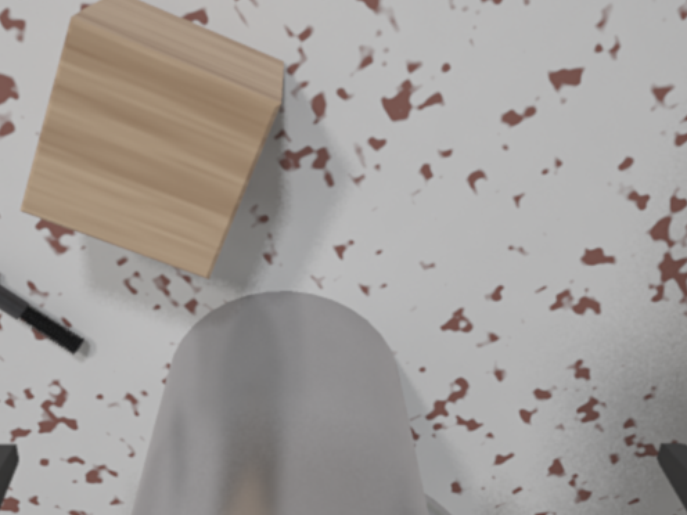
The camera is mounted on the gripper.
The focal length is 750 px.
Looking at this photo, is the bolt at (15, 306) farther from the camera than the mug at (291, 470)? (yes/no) Yes
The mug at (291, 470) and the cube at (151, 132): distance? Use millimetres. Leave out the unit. 71
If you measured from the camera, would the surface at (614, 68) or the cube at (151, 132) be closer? cube at (151, 132)
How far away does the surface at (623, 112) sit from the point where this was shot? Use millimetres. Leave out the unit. 192
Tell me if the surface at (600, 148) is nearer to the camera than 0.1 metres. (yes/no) No
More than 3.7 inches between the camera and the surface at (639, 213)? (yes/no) Yes
